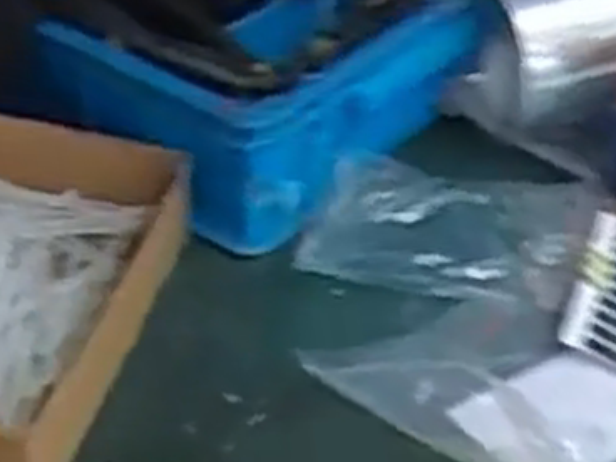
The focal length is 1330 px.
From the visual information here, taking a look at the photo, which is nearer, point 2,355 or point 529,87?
point 2,355

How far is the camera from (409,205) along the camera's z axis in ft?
2.349

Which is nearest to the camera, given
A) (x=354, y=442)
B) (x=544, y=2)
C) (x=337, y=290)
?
(x=354, y=442)

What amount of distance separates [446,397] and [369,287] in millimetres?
102

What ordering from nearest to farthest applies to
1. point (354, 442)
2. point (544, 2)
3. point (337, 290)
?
point (354, 442) → point (337, 290) → point (544, 2)

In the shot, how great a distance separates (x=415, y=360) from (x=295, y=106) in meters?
0.147

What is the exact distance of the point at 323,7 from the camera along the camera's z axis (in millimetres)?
791

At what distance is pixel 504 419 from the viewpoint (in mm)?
565

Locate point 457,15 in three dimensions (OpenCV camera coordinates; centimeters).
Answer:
(8.1, -11.7, 73.6)

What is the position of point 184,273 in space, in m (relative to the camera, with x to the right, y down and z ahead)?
(-0.062, 0.022, 0.671)

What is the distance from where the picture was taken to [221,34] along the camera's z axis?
0.708 metres

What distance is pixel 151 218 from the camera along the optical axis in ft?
2.153

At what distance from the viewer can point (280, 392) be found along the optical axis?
0.593 meters

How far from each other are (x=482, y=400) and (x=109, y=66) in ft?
0.829

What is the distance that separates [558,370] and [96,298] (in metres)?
0.216

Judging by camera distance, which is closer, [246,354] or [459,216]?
[246,354]

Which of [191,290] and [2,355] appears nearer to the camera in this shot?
[2,355]

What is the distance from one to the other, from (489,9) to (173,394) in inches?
12.02

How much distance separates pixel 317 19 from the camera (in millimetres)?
801

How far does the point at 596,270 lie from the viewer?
640mm

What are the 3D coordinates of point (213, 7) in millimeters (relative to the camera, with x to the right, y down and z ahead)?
(-50, -118, 710)

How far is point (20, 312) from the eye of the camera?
0.607 m
